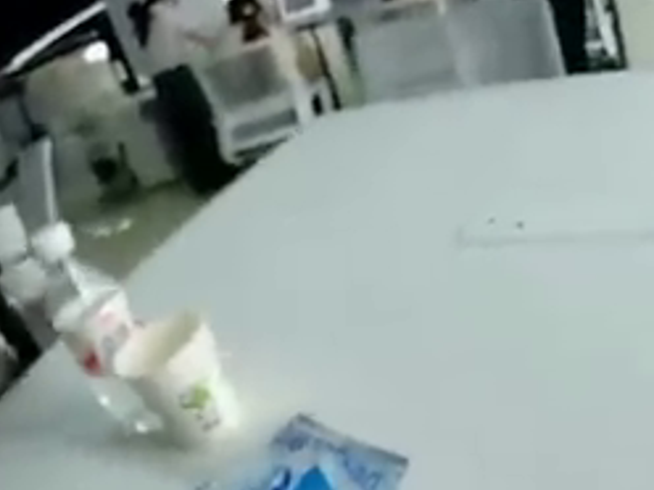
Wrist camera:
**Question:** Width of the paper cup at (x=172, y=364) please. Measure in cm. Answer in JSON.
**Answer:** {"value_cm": 5.8}

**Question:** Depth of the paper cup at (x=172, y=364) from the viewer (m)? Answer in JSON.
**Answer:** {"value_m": 0.361}

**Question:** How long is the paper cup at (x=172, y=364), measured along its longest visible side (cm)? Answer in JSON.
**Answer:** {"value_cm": 9.8}

